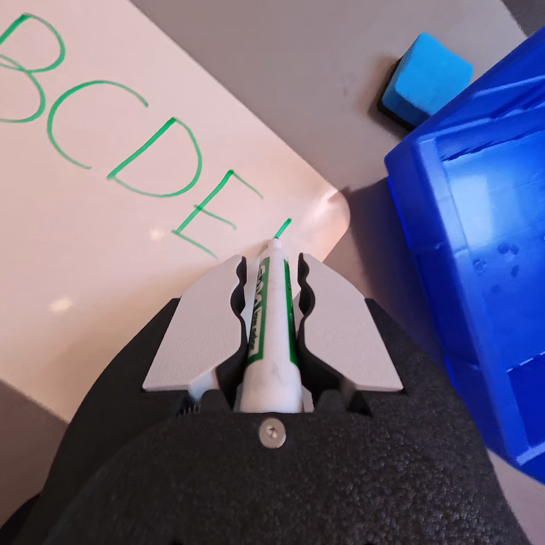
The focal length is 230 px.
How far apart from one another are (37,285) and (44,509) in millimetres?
145

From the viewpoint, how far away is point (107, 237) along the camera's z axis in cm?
14.6

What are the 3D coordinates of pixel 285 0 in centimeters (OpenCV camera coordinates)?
(1.0, -19.8, 16.6)

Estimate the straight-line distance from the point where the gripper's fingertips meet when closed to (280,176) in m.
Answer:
0.064

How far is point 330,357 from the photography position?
0.070 metres

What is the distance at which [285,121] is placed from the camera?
0.166m

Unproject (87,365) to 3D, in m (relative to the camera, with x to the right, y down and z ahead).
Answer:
(-0.117, 0.059, 0.144)

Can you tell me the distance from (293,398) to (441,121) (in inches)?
5.68

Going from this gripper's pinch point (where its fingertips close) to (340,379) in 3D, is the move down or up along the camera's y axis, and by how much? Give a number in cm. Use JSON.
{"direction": "down", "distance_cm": 3.8}

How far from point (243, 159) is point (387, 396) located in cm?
15.8

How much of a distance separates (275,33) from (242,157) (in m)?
0.094

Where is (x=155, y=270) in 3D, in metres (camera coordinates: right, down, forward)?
(-0.077, -0.001, 0.151)

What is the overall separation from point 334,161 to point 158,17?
0.151 meters

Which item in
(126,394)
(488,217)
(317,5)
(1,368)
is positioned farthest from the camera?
(488,217)

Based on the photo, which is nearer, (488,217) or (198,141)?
(198,141)

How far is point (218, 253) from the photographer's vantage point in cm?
15.7

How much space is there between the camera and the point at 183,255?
154 mm

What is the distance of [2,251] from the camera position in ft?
0.448

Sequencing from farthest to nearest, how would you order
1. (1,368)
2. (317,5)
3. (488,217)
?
1. (488,217)
2. (317,5)
3. (1,368)

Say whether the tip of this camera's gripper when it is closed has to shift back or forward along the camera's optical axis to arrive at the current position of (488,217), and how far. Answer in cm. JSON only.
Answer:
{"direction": "forward", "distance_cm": 4.6}

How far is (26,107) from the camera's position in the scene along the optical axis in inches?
5.46

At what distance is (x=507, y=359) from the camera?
7.56 inches

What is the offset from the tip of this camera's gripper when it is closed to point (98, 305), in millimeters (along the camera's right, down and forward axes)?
(-110, 29, 1)

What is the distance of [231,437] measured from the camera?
4.9cm

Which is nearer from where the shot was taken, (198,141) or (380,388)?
(380,388)

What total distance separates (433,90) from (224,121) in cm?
14.9

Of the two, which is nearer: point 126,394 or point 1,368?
point 126,394
